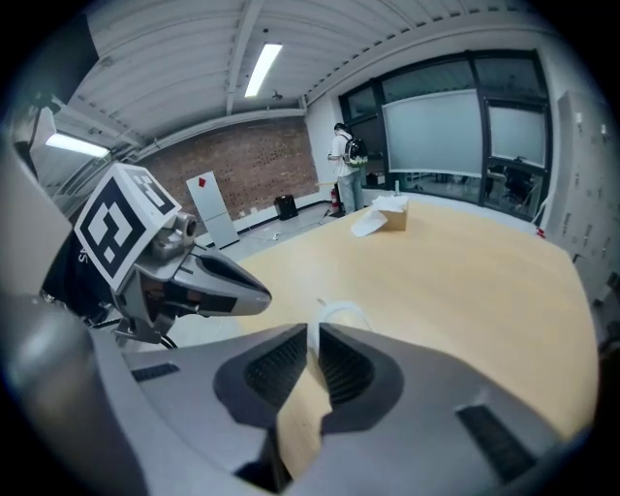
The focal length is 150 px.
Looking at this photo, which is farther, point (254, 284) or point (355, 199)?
point (355, 199)

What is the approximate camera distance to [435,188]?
186.3 centimetres

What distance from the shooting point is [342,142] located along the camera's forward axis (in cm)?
177.9

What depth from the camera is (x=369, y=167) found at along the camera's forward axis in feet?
8.876

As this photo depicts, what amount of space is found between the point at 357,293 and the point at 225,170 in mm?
3581

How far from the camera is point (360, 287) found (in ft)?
0.996

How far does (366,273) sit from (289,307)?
0.194 metres

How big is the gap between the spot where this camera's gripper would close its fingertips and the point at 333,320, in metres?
0.165

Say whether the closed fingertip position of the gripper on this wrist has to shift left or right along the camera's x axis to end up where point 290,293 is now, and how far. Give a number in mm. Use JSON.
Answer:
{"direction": "left", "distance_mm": 45}

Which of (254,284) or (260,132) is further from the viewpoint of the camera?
(260,132)

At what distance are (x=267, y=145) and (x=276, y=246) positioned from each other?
11.395ft

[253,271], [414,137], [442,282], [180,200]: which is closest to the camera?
[442,282]

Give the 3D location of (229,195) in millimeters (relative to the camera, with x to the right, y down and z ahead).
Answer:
(-1850, -1261, 2888)

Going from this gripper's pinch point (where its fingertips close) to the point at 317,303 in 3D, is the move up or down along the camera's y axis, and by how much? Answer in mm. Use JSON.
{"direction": "down", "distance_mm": 54}

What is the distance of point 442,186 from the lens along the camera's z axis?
1.748 meters

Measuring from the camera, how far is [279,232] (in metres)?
2.848

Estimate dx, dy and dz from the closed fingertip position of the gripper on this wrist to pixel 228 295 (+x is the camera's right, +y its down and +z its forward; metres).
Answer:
(-0.067, -0.014, 0.009)

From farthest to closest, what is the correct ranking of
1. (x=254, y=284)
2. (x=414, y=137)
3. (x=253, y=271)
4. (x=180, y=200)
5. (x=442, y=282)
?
(x=180, y=200), (x=414, y=137), (x=253, y=271), (x=442, y=282), (x=254, y=284)

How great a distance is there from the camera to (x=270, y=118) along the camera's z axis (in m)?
2.642

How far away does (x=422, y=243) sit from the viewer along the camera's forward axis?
14.86 inches

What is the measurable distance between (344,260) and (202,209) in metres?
2.900

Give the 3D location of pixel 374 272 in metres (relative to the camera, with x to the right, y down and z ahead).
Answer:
(0.147, 0.050, 0.331)

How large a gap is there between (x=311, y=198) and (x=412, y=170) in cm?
258.2

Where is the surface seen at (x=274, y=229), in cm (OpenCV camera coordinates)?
(-80.6, -48.6, 305.7)

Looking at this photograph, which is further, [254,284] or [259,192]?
[259,192]

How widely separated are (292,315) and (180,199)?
11.922 feet

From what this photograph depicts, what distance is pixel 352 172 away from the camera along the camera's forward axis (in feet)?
6.565
